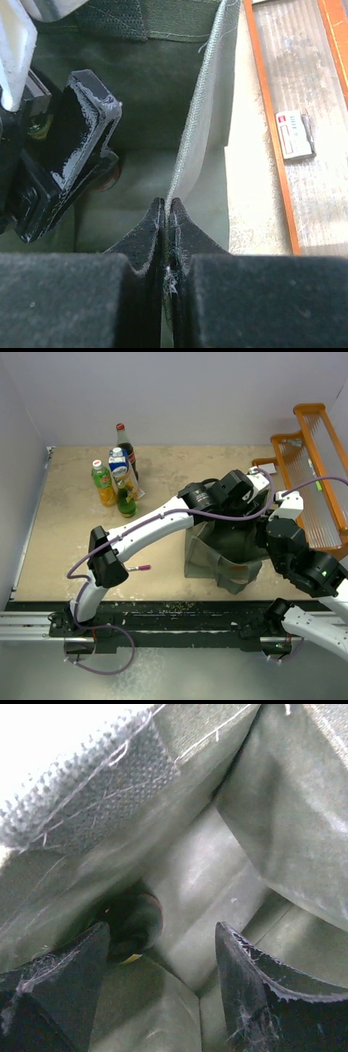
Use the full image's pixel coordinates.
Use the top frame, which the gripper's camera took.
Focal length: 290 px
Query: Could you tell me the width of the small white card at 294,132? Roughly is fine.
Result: 4 cm.
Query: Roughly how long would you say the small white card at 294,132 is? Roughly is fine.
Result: 7 cm.
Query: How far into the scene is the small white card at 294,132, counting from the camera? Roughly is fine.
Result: 41 cm.
